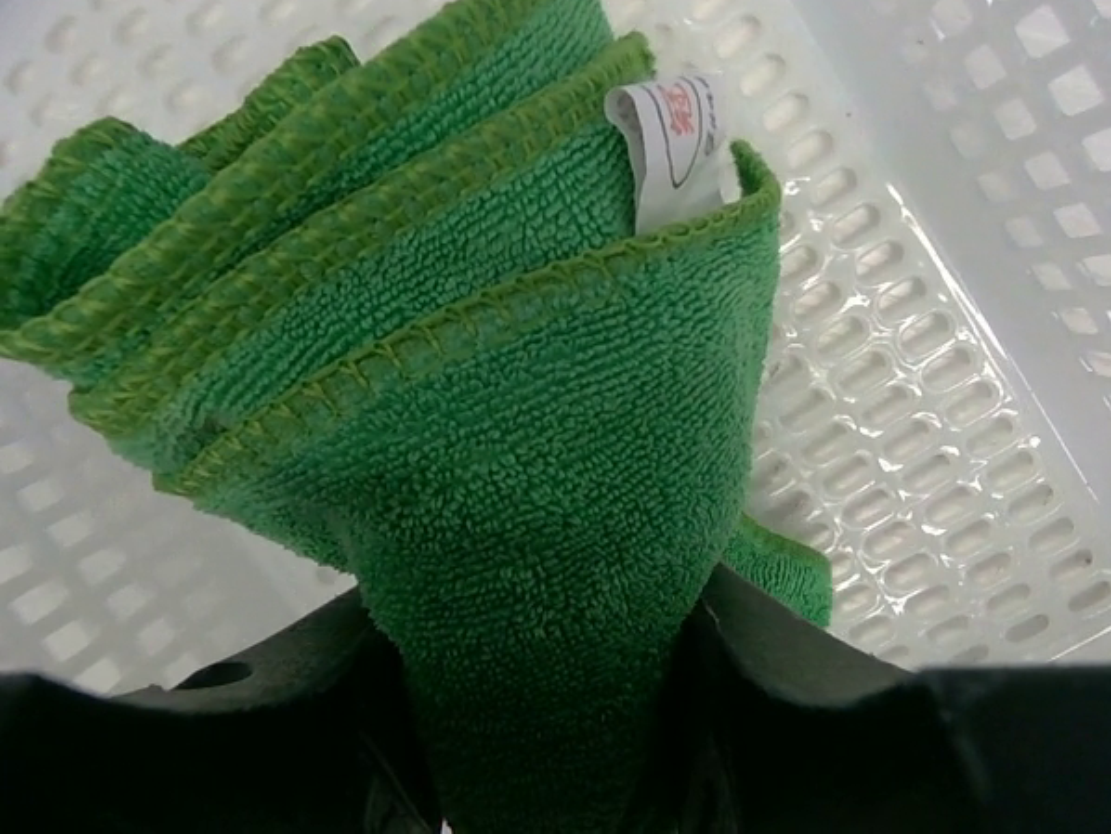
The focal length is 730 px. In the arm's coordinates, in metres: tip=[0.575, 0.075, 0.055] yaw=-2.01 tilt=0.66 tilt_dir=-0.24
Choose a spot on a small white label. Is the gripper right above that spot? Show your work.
Small white label: pixel (666, 117)
Spot straight below the gripper: (566, 513)
Gap right in the picture ≈ 0.021 m
Gap up in the picture ≈ 0.067 m
Picture right, in the arm's axes = (cos(yaw), sin(yaw)) = (cos(-2.01), sin(-2.01)) = (-0.425, -0.905)
Picture up, in the arm's axes = (-sin(yaw), cos(yaw)) = (0.905, -0.425)
Move = gap right × picture right + gap up × picture up = 0.021 × (-0.425, -0.905) + 0.067 × (0.905, -0.425) = (0.052, -0.047) m
New position = tip + move = (0.575, 0.075) + (0.052, -0.047) = (0.627, 0.028) m
Distance to move = √(0.052² + (-0.047)²) = 0.070 m
Lined up (within 0.02 m)? 0.070 ≥ 0.02, so no
